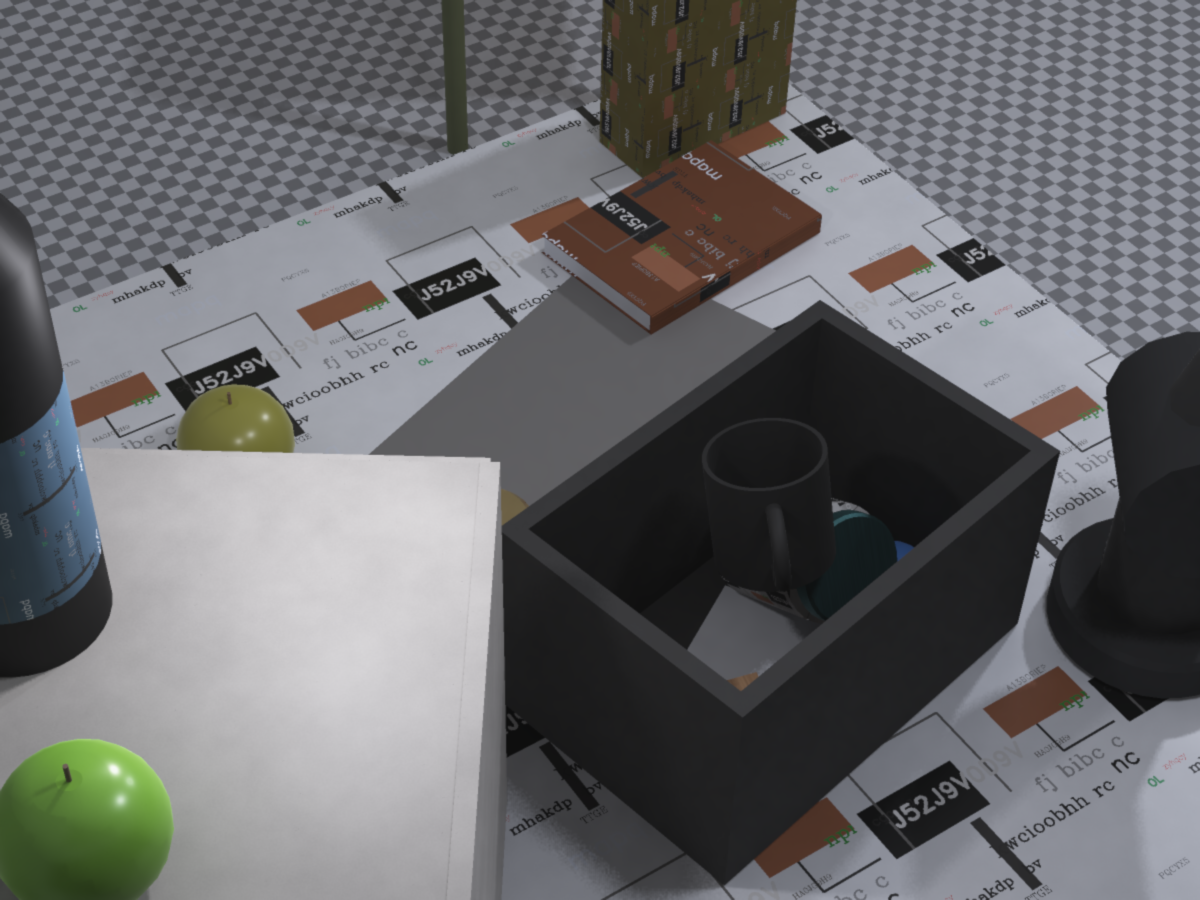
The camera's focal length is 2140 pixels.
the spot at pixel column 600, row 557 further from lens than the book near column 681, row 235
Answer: No
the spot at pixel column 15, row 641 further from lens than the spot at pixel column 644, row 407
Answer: No
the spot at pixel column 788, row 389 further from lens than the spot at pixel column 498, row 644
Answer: Yes
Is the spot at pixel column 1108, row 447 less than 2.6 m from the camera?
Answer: Yes
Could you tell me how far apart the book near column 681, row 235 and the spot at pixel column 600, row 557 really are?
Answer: 0.43 m
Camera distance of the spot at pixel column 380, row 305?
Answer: 1.69 m
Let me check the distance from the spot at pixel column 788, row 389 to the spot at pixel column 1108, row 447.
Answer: 0.29 m
